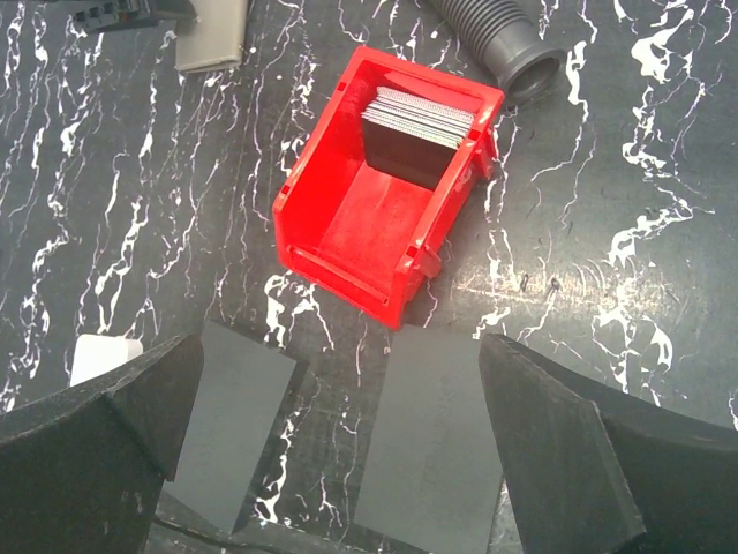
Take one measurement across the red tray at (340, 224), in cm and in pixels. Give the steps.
Actual size ≈ 18.4 cm
Opposite edges: (327, 290), (444, 73)
Size in pixels = √((444 − 327)² + (290 − 73)²) = 247 px
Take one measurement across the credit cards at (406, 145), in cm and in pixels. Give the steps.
Actual size ≈ 6.9 cm
Opposite edges: (395, 175), (424, 98)
Size in pixels = √((424 − 395)² + (175 − 98)²) = 82 px
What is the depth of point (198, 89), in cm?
53.1
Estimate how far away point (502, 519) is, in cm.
36.3
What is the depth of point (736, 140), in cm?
34.7
